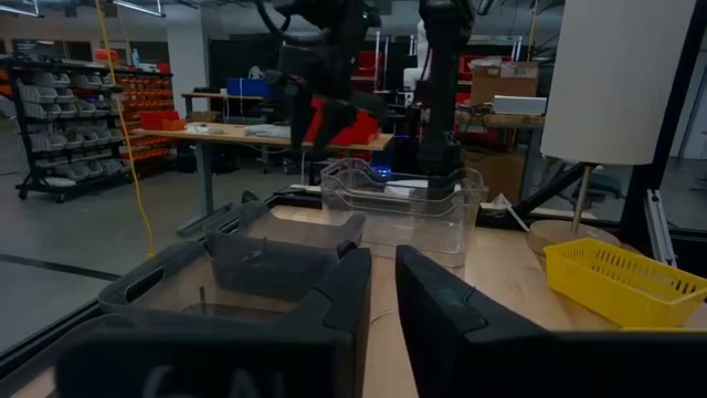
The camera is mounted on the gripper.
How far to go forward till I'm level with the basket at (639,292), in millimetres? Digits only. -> 253
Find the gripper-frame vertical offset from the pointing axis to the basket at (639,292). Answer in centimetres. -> down 18
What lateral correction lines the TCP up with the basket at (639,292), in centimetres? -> right 32
